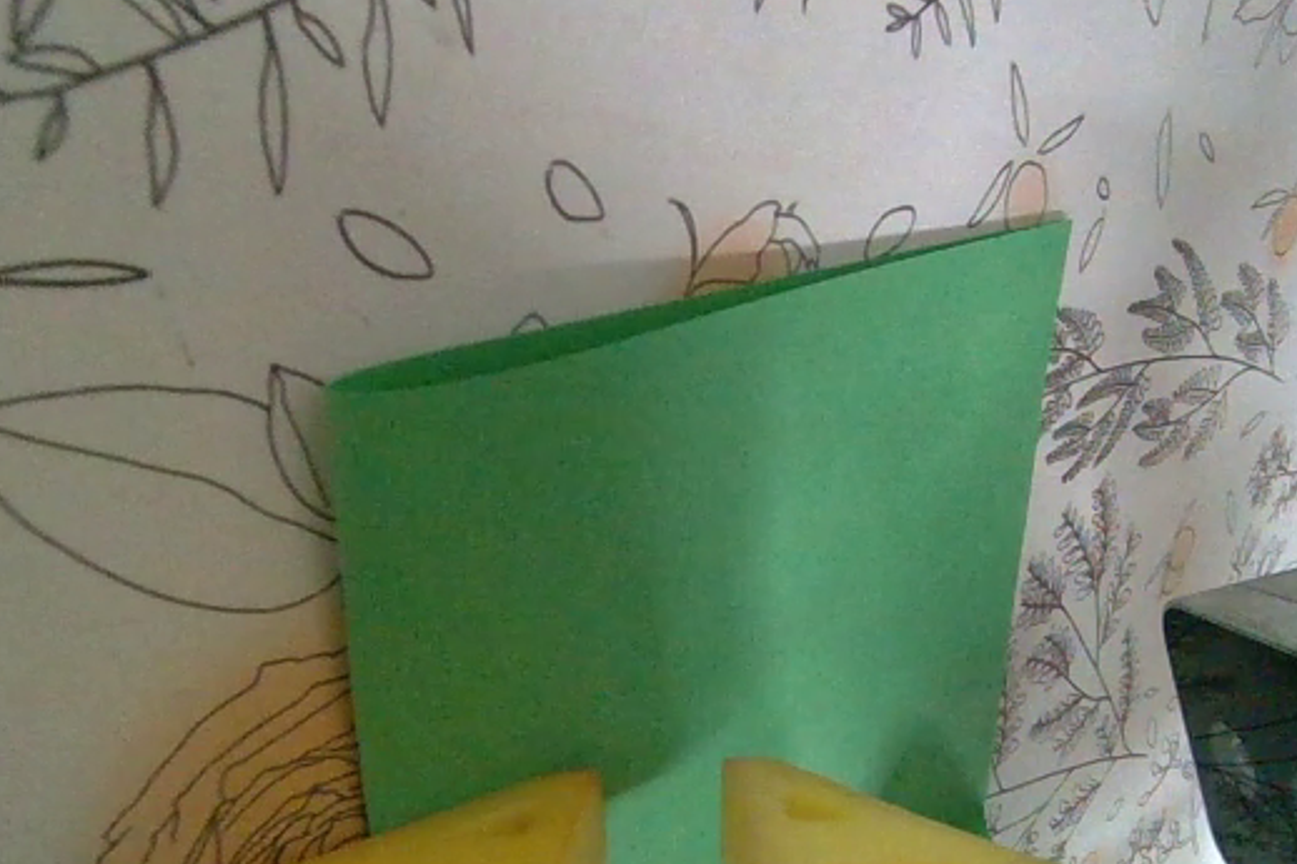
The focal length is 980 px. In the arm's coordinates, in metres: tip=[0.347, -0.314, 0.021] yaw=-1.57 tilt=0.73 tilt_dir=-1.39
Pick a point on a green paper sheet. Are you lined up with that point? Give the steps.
Green paper sheet: pixel (662, 539)
Where the gripper would land if lowered vertically: (639, 795)
Gap right in the picture ~ 0.002 m
Gap up in the picture ~ 0.028 m
Picture right, in the arm's axes = (cos(yaw), sin(yaw)) = (cos(-1.57), sin(-1.57)) = (0.001, -1.000)
Picture up, in the arm's axes = (-sin(yaw), cos(yaw)) = (1.000, 0.001)
Move = gap right * picture right + gap up * picture up = 0.002 * (0.001, -1.000) + 0.028 * (1.000, 0.001) = (0.028, -0.002) m
Target = tip + move = (0.347, -0.314) + (0.028, -0.002) = (0.375, -0.316) m
Length of the move = sqrt(0.028**2 + (-0.002)**2) = 0.028 m
Lined up (within 0.02 m)? 0.028 >= 0.02, so no
